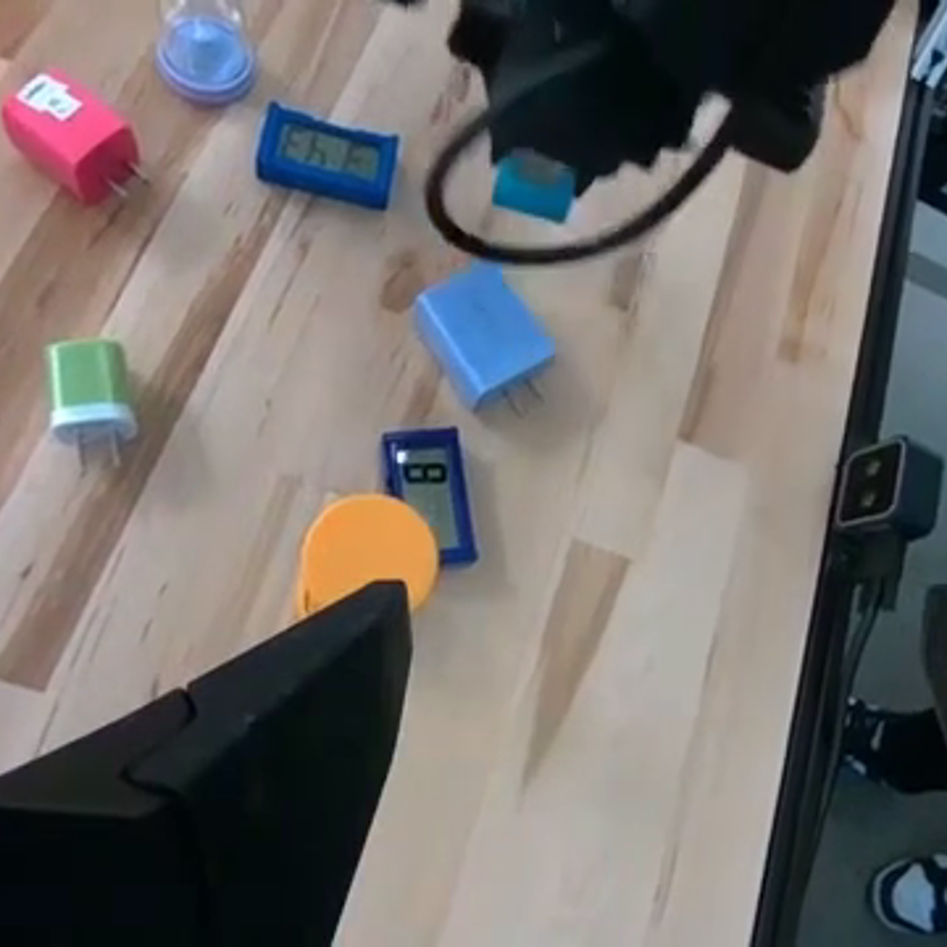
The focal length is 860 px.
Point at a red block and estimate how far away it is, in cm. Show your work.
Position in the image: (69, 138)
Edges: (38, 170), (105, 103)
Apparent size = √((105 − 38)² + (170 − 103)²) = 95 px
Actual size ≈ 4.1 cm
Distance = focal length × actual size / apparent size = 860 × 4.1 / 95 = 37.1 cm
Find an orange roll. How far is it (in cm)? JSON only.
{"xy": [369, 551], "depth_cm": 27.9}
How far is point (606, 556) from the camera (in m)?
0.410
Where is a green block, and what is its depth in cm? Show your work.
Position in the image: (90, 390)
Edges: (85, 341), (93, 438)
Apparent size = √((93 − 85)² + (438 − 341)²) = 97 px
Actual size ≈ 3.8 cm
Distance = focal length × actual size / apparent size = 860 × 3.8 / 97 = 33.7 cm
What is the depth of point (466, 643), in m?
0.379
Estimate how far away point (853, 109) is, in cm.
54.7
